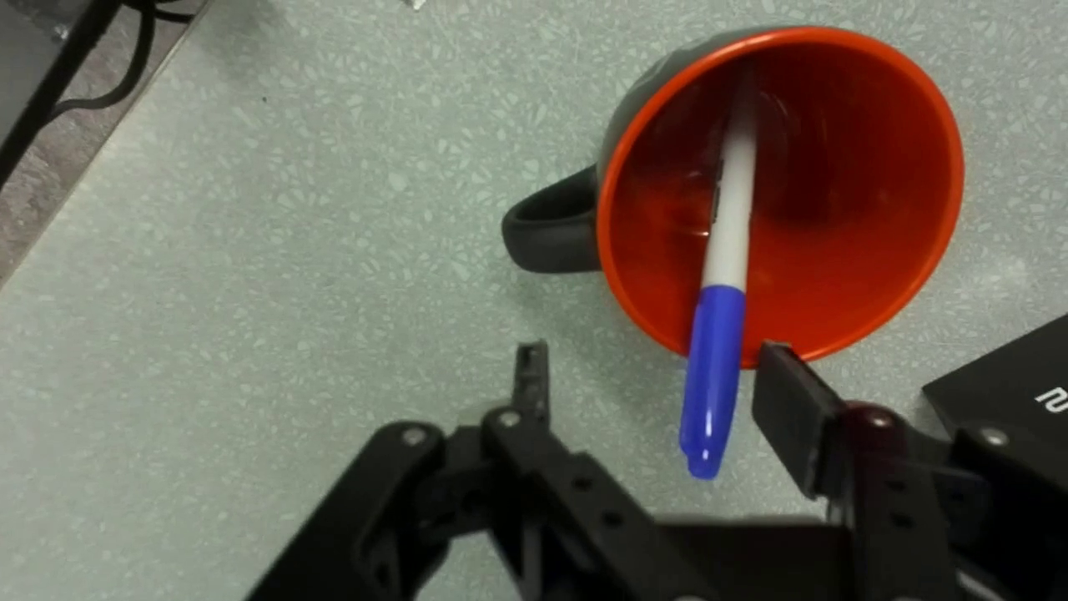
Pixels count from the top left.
The distance between the lens and the marker is 6 inches.
